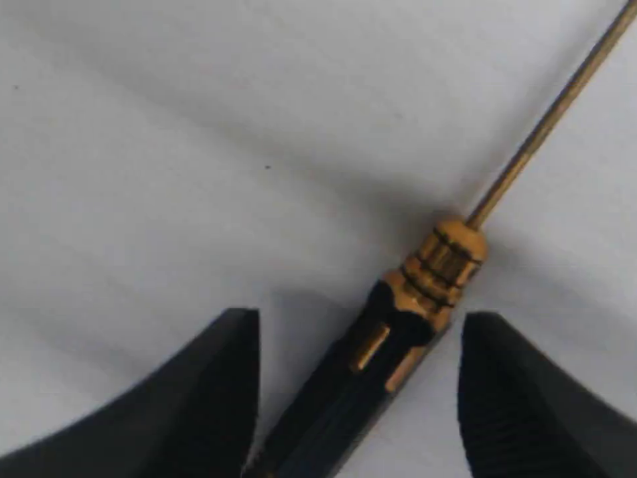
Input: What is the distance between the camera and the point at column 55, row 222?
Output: That's 14.0 cm.
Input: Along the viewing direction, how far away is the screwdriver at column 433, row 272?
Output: The screwdriver at column 433, row 272 sits about 12.3 cm away.
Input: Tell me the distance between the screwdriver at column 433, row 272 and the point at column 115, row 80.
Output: Approximately 7.8 cm.
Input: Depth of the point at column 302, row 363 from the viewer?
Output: 14.6 cm.
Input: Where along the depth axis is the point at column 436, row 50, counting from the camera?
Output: Roughly 11.7 cm.
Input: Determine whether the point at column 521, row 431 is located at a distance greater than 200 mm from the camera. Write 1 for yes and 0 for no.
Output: 0
